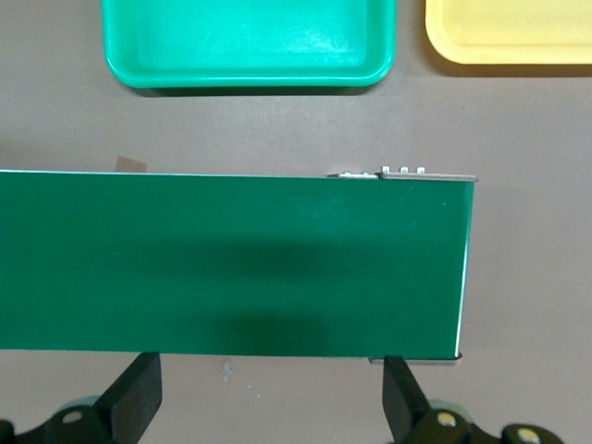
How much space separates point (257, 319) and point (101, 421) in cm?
20.3

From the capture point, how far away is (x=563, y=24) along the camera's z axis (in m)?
0.34

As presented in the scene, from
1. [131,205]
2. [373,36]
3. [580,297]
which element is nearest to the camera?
[131,205]

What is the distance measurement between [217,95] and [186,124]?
0.131 ft

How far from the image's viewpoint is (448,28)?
346 millimetres

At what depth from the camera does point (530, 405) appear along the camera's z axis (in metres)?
0.39

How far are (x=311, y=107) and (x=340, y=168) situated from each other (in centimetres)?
6.4

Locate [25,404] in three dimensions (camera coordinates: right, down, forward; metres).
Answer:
(-0.285, 0.193, 0.398)

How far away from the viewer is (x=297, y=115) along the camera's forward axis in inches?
14.17

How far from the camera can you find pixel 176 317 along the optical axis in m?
0.31

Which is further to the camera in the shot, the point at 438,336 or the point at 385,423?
the point at 385,423

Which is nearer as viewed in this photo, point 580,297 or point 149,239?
point 149,239

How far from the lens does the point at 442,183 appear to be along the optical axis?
298mm

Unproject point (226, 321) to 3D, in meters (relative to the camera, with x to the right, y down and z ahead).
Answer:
(-0.057, 0.082, 0.310)

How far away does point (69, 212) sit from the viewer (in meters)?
0.30

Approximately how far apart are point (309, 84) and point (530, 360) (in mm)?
357

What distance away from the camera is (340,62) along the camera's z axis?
35.2 cm

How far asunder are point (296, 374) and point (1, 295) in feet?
0.90

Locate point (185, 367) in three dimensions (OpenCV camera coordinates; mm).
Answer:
(-115, 151, 392)

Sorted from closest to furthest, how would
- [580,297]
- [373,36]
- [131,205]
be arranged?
[131,205] → [373,36] → [580,297]

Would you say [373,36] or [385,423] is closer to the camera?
[373,36]

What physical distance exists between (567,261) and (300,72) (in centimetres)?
32.2

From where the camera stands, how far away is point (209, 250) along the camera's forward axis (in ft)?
1.00
